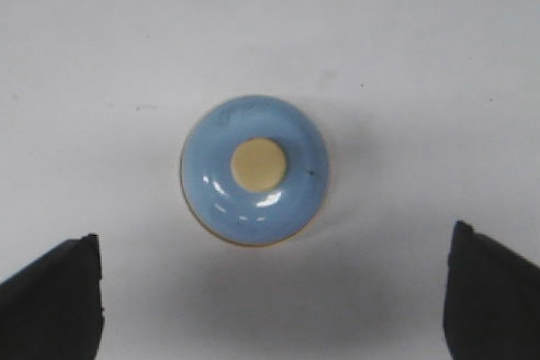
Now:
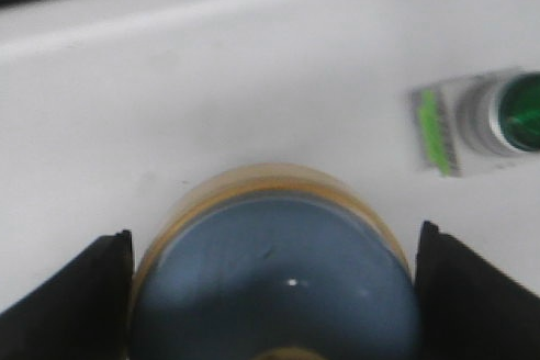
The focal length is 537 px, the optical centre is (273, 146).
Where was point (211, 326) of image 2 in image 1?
moved
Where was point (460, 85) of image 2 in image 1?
out of view
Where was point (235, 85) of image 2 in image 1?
[418, 2]
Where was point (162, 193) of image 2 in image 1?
[338, 91]
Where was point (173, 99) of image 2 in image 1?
[360, 6]
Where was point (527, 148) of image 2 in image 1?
out of view
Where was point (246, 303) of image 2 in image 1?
moved
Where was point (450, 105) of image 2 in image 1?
out of view
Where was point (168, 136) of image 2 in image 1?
[350, 39]
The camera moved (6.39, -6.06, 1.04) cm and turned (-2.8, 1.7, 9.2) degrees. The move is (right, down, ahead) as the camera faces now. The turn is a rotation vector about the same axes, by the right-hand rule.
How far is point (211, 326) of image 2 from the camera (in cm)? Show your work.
In image 1: it moved, so can't triangulate
Estimated depth ≈ 8.8 cm
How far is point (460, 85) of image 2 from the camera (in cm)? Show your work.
In image 1: out of view, so can't triangulate
Estimated depth ≈ 19.1 cm
